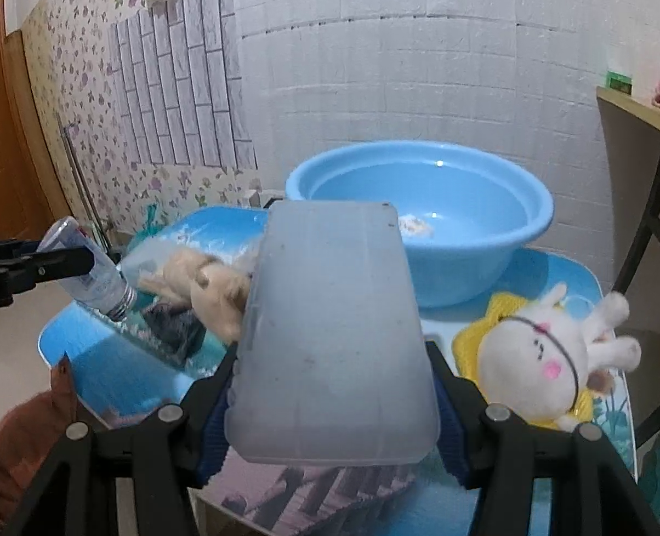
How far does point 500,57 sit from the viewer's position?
0.54 m

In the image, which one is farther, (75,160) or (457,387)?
(75,160)

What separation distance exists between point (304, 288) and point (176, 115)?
111.7 cm

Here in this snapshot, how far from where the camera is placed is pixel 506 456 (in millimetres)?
58

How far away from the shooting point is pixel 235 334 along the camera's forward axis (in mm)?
228

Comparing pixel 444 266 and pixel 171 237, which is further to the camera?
pixel 171 237

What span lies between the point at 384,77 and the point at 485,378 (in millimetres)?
706

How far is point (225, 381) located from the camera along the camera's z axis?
91 millimetres

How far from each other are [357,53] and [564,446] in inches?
31.93

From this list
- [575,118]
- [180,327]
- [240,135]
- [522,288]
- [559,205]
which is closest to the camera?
[180,327]

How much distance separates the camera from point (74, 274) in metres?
0.17

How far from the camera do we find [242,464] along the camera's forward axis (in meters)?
0.19

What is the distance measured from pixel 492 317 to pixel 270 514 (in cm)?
20.0

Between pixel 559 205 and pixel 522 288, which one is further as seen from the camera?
pixel 559 205

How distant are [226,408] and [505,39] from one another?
0.78m

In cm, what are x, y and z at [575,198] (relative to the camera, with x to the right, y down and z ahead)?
(59.3, -16.5, 64.3)

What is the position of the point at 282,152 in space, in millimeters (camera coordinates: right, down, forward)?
(-136, -325, 907)

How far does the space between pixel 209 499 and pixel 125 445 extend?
145mm

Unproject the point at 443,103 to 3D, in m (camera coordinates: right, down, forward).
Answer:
(0.255, -0.370, 0.664)

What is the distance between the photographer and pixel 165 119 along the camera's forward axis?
994mm

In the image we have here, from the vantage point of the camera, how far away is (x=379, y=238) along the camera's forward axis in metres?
0.14

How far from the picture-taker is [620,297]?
0.16 meters

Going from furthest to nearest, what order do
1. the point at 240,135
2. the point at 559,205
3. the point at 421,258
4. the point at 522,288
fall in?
the point at 240,135
the point at 559,205
the point at 522,288
the point at 421,258
